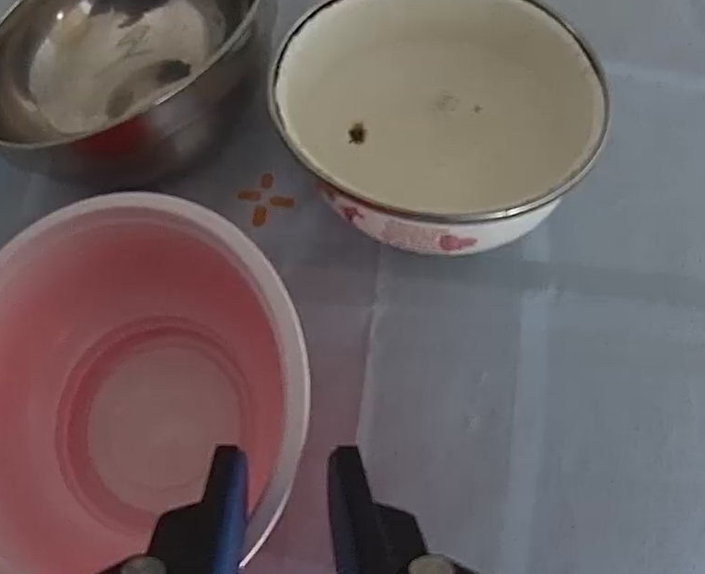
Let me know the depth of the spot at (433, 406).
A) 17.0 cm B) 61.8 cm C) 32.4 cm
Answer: A
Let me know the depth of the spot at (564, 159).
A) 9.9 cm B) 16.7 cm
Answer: B
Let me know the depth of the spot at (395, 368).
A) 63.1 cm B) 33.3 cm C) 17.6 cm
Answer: C
